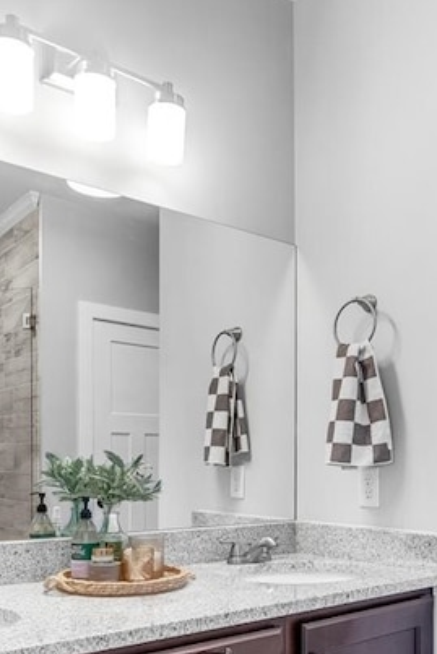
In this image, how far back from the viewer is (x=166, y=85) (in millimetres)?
2305

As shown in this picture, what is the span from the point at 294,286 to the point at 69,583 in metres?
1.32

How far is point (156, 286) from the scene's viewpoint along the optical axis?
2289mm

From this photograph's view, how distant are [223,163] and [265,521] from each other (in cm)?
115

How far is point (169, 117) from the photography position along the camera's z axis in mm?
2294

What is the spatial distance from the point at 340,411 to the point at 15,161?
43.3 inches

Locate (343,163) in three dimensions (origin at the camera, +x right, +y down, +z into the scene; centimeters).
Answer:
(41, -51, 252)

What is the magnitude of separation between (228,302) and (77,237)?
0.53 m

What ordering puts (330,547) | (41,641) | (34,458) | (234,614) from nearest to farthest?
(41,641) < (234,614) < (34,458) < (330,547)

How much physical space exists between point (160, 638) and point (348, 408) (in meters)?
0.99

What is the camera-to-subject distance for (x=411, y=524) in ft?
6.82

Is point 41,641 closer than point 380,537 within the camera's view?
Yes

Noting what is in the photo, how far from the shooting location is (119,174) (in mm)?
2260

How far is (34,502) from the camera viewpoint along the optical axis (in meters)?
1.93

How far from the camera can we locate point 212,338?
95.3 inches

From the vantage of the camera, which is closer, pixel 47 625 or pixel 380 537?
pixel 47 625

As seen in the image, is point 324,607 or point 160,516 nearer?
point 324,607

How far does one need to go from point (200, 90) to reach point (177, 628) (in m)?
1.69

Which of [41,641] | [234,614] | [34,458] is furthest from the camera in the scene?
[34,458]

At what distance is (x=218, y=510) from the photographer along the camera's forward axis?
2302 mm

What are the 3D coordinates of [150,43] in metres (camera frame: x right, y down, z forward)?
(-0.19, -0.80, 2.38)

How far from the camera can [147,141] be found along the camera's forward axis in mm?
2317

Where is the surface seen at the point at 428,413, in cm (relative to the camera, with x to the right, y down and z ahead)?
(60, 25, 209)
